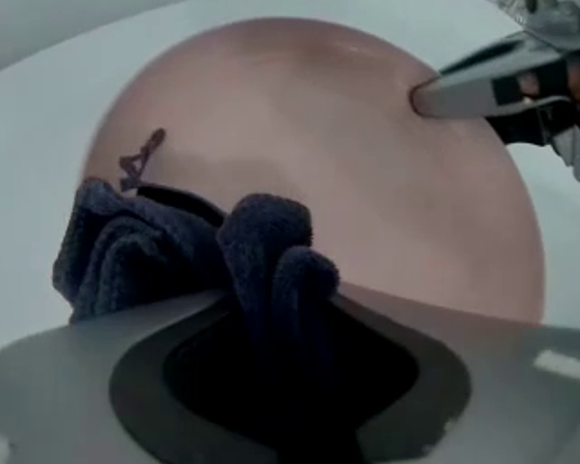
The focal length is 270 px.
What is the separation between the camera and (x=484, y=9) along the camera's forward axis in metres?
0.353

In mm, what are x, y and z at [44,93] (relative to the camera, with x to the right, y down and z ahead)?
(-165, -80, 126)

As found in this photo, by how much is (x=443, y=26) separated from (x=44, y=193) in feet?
1.598

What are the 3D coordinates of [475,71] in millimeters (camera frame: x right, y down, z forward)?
(120, -93, 132)

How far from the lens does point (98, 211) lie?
95 mm

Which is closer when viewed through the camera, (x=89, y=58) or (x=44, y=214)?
(x=44, y=214)

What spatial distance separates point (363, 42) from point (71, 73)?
8.38 inches

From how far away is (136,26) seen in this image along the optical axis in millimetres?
162

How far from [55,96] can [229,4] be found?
181mm

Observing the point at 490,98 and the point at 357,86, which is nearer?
the point at 490,98

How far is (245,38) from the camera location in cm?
13.0

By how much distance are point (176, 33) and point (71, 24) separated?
0.427 ft

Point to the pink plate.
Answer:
(327, 116)

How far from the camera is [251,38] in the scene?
0.428ft

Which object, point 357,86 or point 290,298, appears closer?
point 290,298

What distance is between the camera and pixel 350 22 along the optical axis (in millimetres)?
244

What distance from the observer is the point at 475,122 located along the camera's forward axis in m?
0.169

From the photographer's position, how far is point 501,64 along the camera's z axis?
0.397ft
